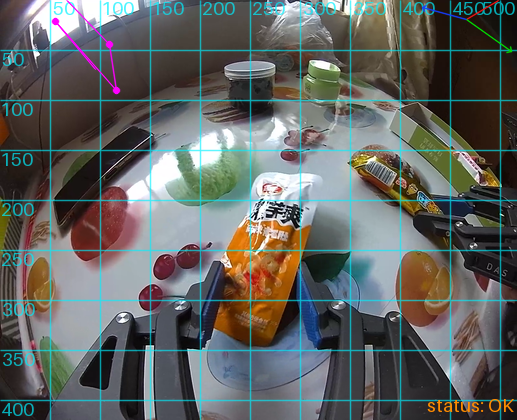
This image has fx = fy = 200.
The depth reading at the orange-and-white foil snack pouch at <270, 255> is 11 centimetres.
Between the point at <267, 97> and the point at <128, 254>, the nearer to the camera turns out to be the point at <128, 254>.
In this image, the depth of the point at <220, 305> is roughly 10 centimetres.
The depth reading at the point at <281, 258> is 11 centimetres.
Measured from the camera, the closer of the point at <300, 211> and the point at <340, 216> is the point at <300, 211>.
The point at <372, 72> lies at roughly 48 centimetres from the camera.
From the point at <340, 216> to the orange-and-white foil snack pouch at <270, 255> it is 8 centimetres.
